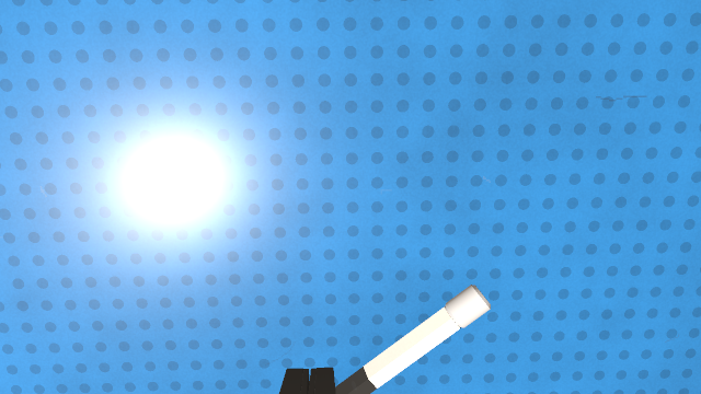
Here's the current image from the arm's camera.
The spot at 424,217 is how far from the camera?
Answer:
Estimated at 5.6 in.
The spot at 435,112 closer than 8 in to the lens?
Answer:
yes
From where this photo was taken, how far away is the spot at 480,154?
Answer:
5.5 in or so.
